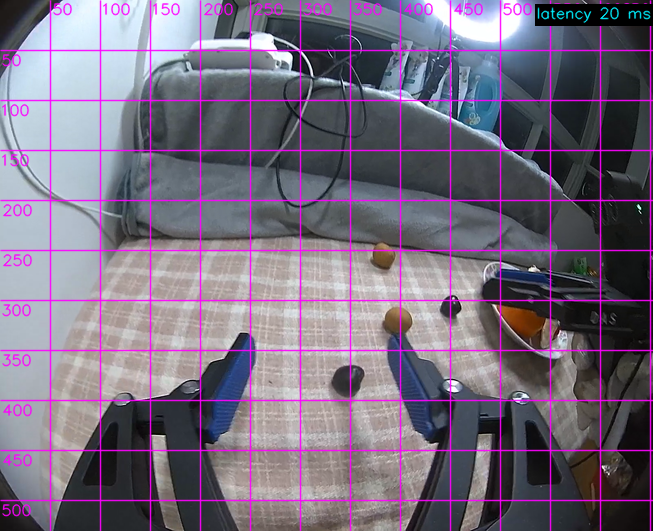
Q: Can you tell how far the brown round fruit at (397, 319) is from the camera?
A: 8.7 inches.
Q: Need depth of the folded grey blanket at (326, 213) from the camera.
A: 12.0 inches.
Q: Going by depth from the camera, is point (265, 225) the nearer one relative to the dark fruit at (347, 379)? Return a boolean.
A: False
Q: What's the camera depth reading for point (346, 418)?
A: 6.3 inches.
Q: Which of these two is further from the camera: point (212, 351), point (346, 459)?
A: Point (212, 351).
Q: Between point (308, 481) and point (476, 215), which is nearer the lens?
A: Point (308, 481).
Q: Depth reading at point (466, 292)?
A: 11.9 inches.
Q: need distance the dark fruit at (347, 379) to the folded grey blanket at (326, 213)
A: 7.9 inches.
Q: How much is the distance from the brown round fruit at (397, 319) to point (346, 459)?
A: 5.2 inches.
